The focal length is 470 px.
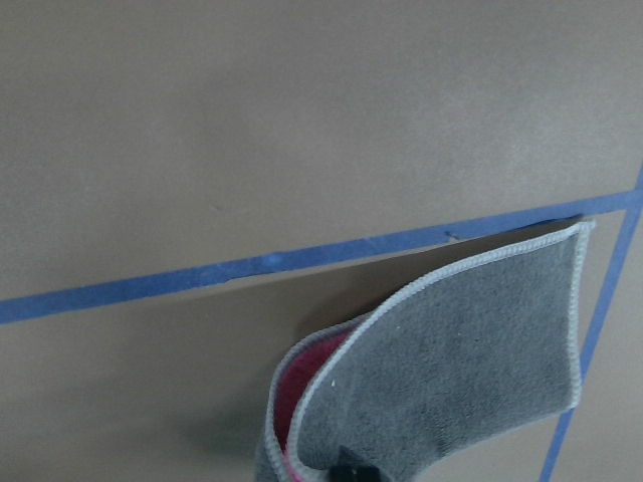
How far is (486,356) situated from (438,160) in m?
0.111

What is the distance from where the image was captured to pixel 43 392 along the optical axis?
0.193 meters

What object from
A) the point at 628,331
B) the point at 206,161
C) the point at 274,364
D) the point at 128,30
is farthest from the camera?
the point at 628,331

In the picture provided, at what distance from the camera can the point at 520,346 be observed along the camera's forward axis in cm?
24.5

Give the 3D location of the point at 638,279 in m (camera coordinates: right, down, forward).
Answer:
(0.179, 0.021, 0.263)

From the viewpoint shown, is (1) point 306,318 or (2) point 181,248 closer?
(2) point 181,248

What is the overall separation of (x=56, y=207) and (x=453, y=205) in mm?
154

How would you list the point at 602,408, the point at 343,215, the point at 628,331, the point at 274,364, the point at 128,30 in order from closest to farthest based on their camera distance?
the point at 128,30
the point at 343,215
the point at 274,364
the point at 628,331
the point at 602,408

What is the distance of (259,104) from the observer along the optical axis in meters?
0.161

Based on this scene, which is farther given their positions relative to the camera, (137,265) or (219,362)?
(219,362)

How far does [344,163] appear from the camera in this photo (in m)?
0.180

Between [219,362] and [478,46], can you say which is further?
[219,362]

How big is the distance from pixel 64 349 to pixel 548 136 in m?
0.218

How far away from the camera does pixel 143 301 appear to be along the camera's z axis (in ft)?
0.607

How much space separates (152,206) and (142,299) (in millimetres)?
40

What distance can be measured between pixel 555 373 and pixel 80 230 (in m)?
0.252

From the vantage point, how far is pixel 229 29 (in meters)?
0.148

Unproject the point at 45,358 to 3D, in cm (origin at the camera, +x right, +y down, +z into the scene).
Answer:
(-11.0, 4.6, 18.6)

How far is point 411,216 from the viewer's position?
19.9 cm

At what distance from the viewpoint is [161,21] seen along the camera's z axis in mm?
142

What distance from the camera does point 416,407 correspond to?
0.234 metres

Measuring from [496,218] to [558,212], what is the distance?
33 mm

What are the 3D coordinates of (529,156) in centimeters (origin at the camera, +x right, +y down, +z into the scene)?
(9.0, -3.8, 20.1)
